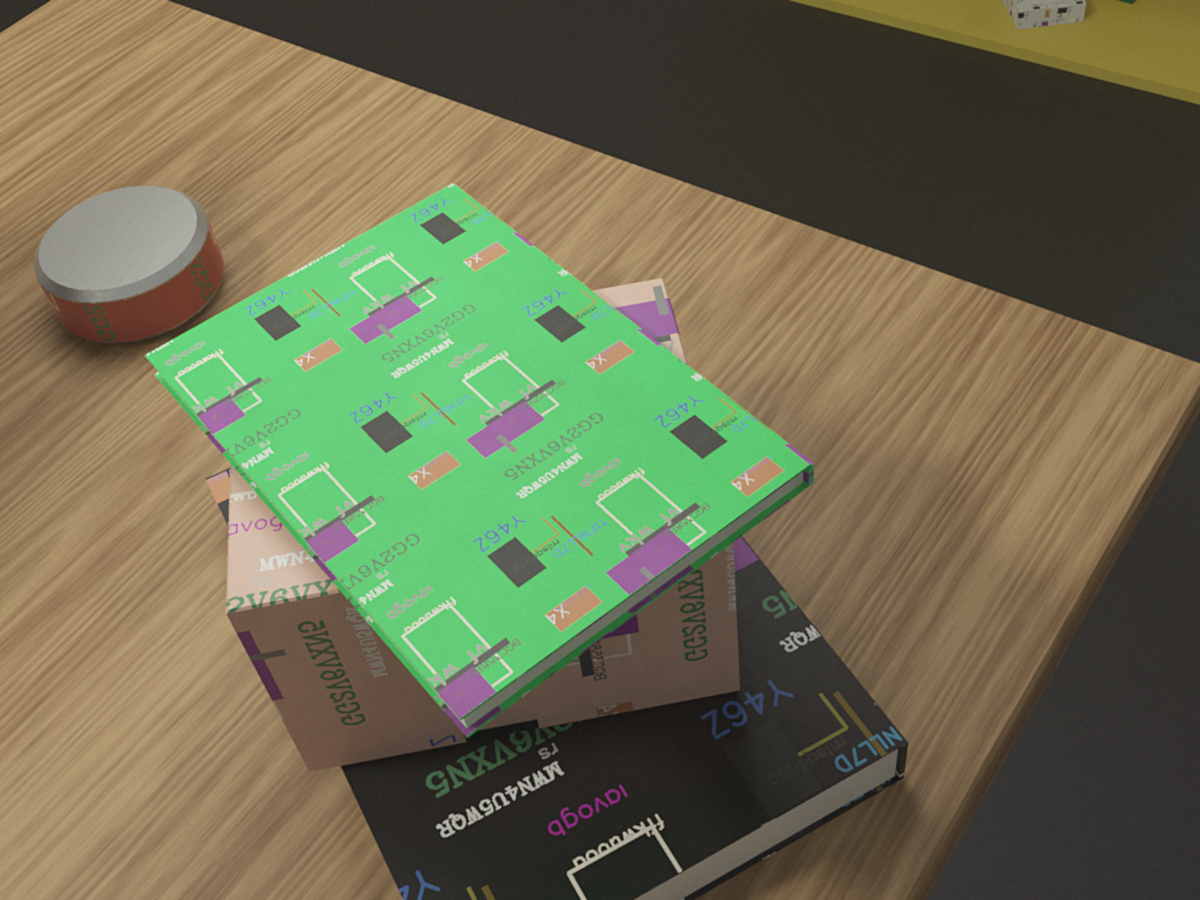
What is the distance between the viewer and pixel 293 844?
19.43 inches

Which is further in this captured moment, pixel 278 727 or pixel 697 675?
pixel 278 727

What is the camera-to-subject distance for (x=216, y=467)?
0.617 meters

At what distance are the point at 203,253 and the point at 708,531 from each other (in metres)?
0.372

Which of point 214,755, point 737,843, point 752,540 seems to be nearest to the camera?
point 737,843

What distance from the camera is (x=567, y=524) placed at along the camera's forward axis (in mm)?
405

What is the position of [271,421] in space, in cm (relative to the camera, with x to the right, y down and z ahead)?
(-10.5, -0.9, 44.4)

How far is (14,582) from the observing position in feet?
1.919

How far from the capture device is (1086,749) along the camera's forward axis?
3.731ft

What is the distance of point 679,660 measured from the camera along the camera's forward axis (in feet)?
1.529

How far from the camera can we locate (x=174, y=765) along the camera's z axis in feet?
1.704

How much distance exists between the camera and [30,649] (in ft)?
1.841

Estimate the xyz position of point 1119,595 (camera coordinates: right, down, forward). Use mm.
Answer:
(458, 128, 1230)

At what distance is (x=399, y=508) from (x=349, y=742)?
0.336ft

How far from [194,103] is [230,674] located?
15.78 inches

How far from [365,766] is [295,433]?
123mm

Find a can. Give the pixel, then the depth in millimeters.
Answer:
(129, 264), 661 millimeters

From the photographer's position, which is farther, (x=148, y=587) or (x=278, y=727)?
(x=148, y=587)
